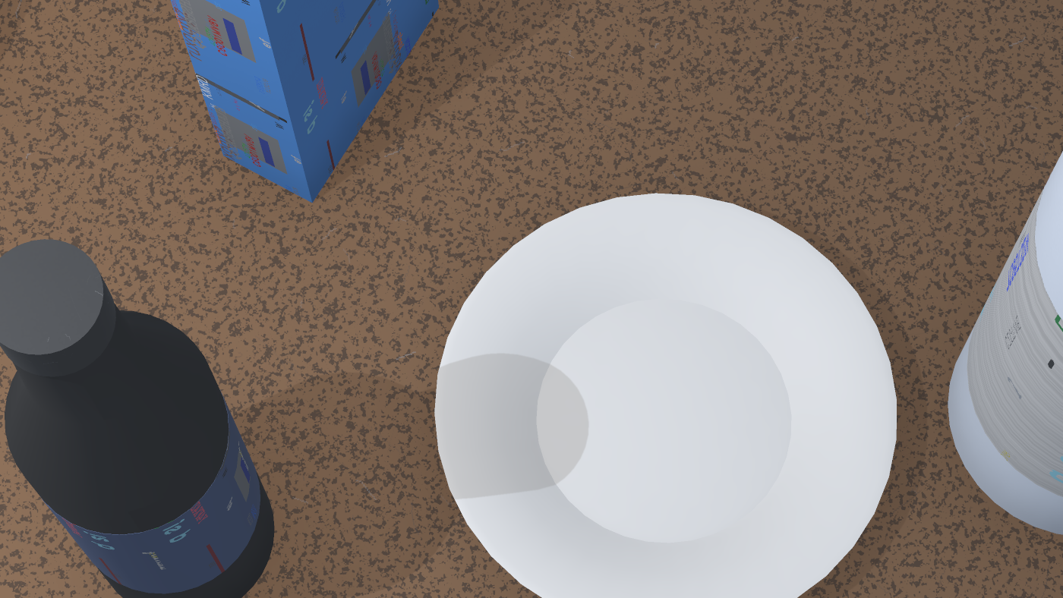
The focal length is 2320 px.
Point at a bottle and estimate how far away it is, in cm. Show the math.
Pixel: (127, 434)
Opposite edges: (21, 471), (215, 381)
Apparent span = √((215 − 21)² + (471 − 381)²) = 214 px
True span ≈ 5.9 cm
Depth = focal length × true span ÷ apparent span = 2320 × 5.9 ÷ 214 = 64.0 cm
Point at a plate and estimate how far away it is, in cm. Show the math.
Pixel: (665, 405)
Opposite edges: (436, 395), (895, 395)
Apparent span = 895 − 436 = 459 px
True span ≈ 15.4 cm
Depth = focal length × true span ÷ apparent span = 2320 × 15.4 ÷ 459 = 77.8 cm
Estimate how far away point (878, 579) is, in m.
0.774
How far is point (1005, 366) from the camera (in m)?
0.703
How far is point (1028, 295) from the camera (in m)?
0.661
